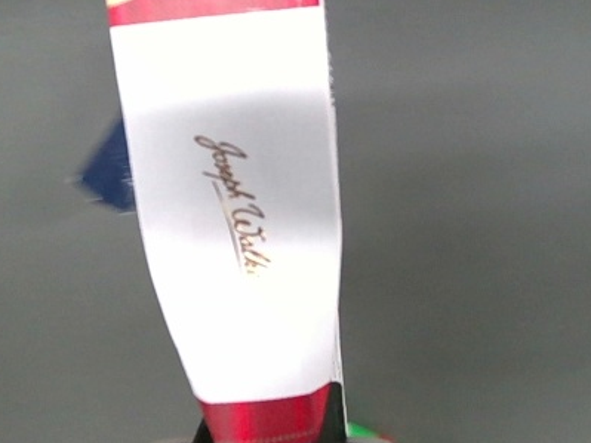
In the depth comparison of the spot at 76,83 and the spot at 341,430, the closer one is the spot at 341,430.
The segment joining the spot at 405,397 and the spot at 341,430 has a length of 48.6 centimeters.
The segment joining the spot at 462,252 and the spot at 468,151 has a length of 9.8 centimeters.
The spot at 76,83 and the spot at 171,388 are 29.6 centimeters apart.
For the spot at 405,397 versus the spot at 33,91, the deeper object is the spot at 405,397.
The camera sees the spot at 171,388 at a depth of 56.3 centimeters.
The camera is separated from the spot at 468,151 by 52.6 centimeters.
